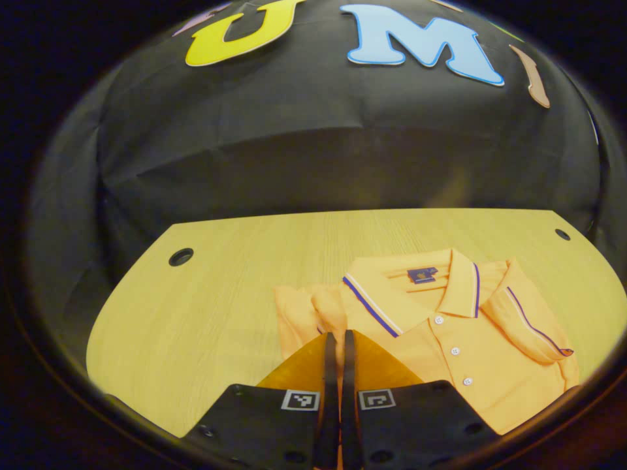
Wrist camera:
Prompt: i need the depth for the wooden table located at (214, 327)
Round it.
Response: 20 centimeters.

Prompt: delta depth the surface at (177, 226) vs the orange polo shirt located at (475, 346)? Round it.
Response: About 34 centimeters further away.

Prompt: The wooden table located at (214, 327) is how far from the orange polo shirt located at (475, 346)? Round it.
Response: Looks like 28 centimeters.

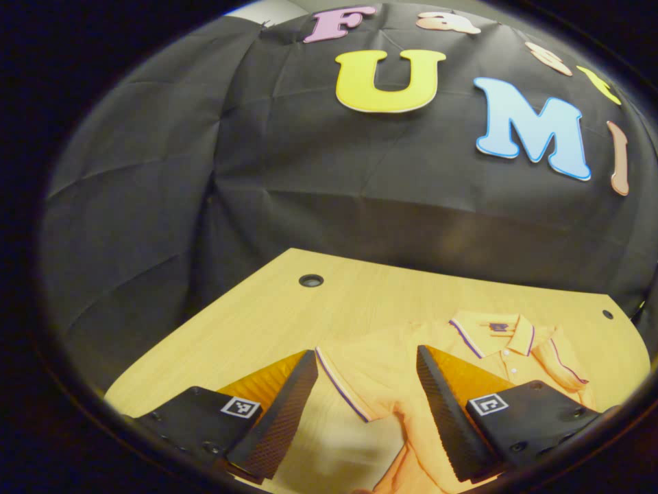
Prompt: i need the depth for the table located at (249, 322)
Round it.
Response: 36 centimeters.

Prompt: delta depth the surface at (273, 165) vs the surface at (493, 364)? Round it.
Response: About 45 centimeters further away.

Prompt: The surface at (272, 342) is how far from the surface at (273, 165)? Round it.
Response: Looks like 60 centimeters.

